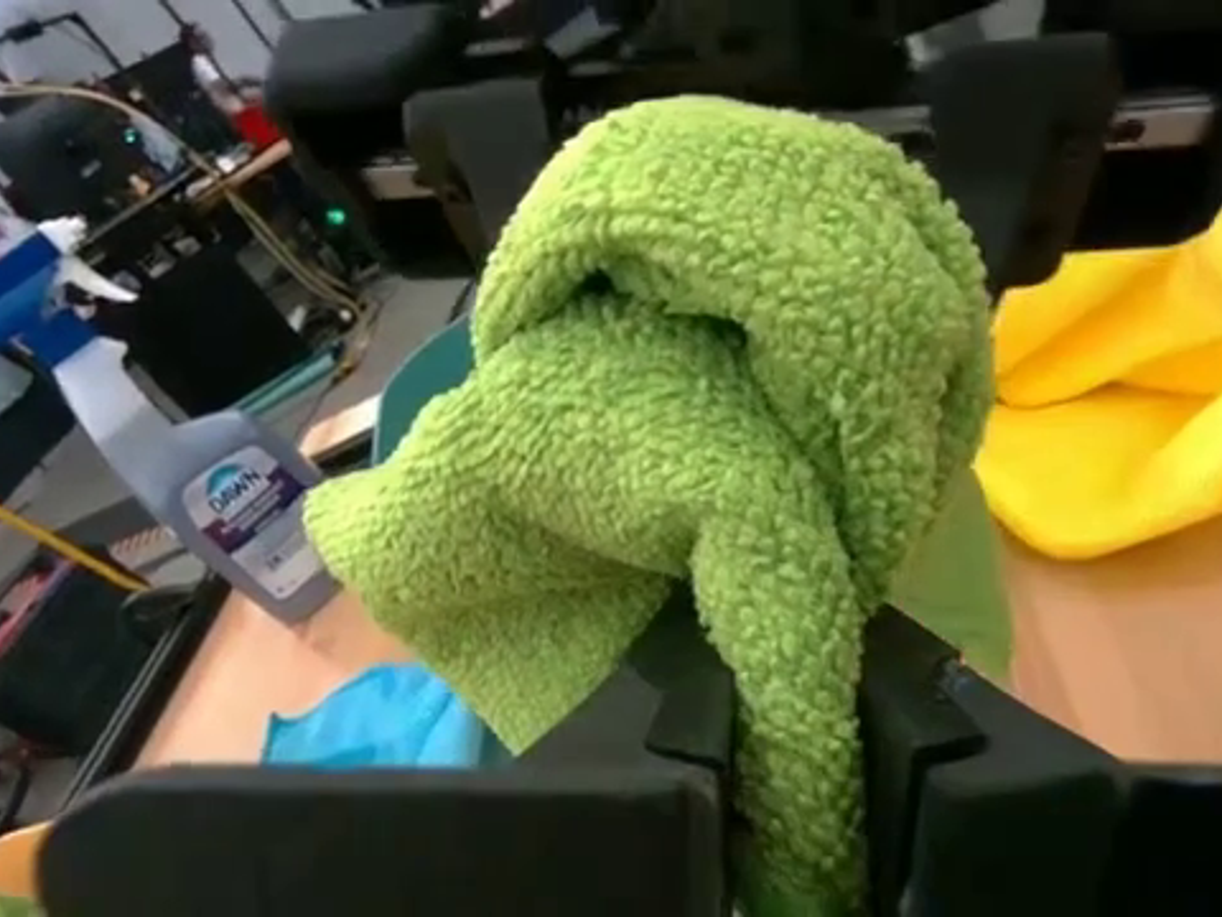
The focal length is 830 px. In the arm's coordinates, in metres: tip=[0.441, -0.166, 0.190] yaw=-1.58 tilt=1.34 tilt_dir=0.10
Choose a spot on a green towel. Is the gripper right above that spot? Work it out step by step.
Green towel: at (711, 421)
Spot straight below the gripper: (762, 612)
Gap right in the image ~ 0.008 m (measured parallel to the ground, though from here the point appears left of the landing spot)
Gap up in the image ~ -0.008 m (measured parallel to the ground, though from here the point appears above the landing spot)
Image right, in the arm's axes = (cos(yaw), sin(yaw)) = (cos(-1.58), sin(-1.58)) = (-0.009, -1.000)
Image up, in the arm's axes = (-sin(yaw), cos(yaw)) = (1.000, -0.009)
Move = gap right * image right + gap up * image up = 0.008 * (-0.009, -1.000) + (-0.008) * (1.000, -0.009) = (-0.008, -0.008) m
Target = tip + move = (0.441, -0.166) + (-0.008, -0.008) = (0.433, -0.174) m
Length of the move = sqrt((-0.008)**2 + (-0.008)**2) = 0.011 m
Lined up (within 0.02 m)? 0.011 < 0.02, so yes
